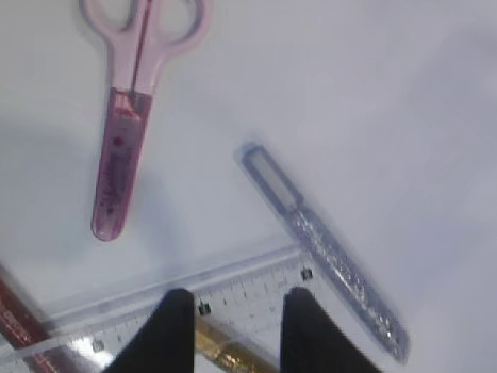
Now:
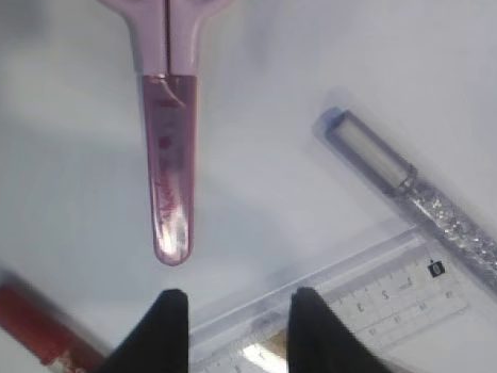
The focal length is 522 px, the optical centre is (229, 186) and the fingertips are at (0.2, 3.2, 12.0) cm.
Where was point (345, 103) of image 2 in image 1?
[260, 140]
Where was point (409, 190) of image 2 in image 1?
[296, 211]
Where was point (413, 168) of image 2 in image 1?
[301, 196]
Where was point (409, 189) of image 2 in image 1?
[296, 210]
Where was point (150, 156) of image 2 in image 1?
[104, 150]
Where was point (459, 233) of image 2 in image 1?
[326, 250]
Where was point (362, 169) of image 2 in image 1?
[265, 191]
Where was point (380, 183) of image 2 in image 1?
[276, 204]
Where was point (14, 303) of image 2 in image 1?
out of view
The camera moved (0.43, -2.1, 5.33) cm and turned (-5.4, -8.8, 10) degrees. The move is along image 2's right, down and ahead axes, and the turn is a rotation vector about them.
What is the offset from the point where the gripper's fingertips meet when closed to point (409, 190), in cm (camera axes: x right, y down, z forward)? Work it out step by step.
In image 1: (296, 211)
Lens distortion: small
With the camera's turn undone = (296, 211) rotated by (5.4, 8.8, -10) degrees = (379, 142)
Shift in y = 142 − 190 = -48 px
Pixels from centre = 142 − 186 = -44 px
Depth = (focal length × move down − pixels from centre × move ahead) / shift = (522 × (-2.1) − (-44) × 5.33) / (-48) = (-1096.2 − (-234.52)) / (-48) = -861.68 / (-48) = 18.0 cm
Right of the camera = (x − centre x) × depth / focal length = (409 − 229) × 18.0 / 522 = 6.2 cm
Down from the camera = (y − centre y) × depth / focal length = (190 − 186) × 18.0 / 522 = 0.1 cm
From the fingertips = (right, down, depth) − fingertips = (6.2, 0.1, 18.0) − (0.2, 3.2, 12.0) = (6.0, -3.1, 6.0) cm
If I closed now, would that point be between the fingertips? no
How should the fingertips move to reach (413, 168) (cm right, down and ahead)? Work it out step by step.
In image 1: (301, 196)
Lens distortion: small
With the camera's turn undone = (301, 196) rotated by (5.4, 8.8, -10) degrees = (382, 126)
Shift in y = 126 − 168 = -42 px
Pixels from centre = 126 − 186 = -60 px
Depth = (focal length × move down − pixels from centre × move ahead) / shift = (522 × (-2.1) − (-60) × 5.33) / (-42) = (-1096.2 − (-319.8)) / (-42) = -776.4 / (-42) = 18.5 cm
Right of the camera = (x − centre x) × depth / focal length = (413 − 229) × 18.5 / 522 = 6.5 cm
Down from the camera = (y − centre y) × depth / focal length = (168 − 186) × 18.5 / 522 = -0.6 cm
From the fingertips = (right, down, depth) − fingertips = (6.5, -0.6, 18.5) − (0.2, 3.2, 12.0) = (6.3, -3.8, 6.5) cm
If I closed now, would that point be between the fingertips? no
